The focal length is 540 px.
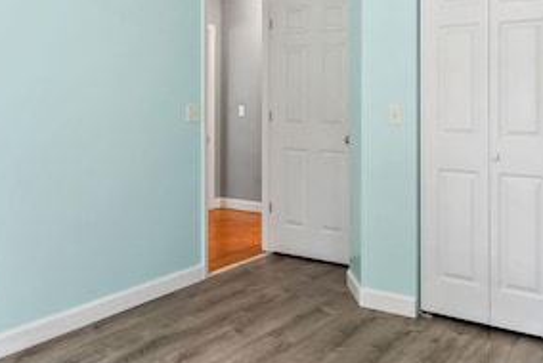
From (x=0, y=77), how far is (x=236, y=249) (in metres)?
2.51

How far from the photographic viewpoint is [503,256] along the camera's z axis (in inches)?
116

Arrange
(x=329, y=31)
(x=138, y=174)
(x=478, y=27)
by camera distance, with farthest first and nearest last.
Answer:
(x=329, y=31) > (x=138, y=174) > (x=478, y=27)

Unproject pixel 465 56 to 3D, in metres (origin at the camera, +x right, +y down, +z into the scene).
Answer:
(1.07, -0.70, 2.88)

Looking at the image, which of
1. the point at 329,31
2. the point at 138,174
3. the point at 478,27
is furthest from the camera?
the point at 329,31

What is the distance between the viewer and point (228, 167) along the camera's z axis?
20.2 ft

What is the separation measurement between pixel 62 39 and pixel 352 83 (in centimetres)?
176

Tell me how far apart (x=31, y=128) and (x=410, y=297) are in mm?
2271

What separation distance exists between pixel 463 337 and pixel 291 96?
2126mm

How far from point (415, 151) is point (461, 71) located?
0.52 metres

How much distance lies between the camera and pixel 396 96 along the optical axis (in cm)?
311

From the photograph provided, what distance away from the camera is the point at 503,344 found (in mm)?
2882

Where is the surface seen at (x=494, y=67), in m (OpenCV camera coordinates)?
(1.20, -0.62, 2.81)

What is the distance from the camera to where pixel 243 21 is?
578 cm

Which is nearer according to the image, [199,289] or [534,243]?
[534,243]

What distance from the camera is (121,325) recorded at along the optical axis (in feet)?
10.3

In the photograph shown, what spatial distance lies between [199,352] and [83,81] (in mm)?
1557

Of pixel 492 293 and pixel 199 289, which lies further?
pixel 199 289

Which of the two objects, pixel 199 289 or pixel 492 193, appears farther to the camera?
pixel 199 289

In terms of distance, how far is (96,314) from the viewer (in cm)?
319

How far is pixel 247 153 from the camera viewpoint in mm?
5969

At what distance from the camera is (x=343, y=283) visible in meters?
3.82

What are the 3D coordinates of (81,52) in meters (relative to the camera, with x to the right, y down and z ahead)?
(-1.05, -0.72, 2.92)
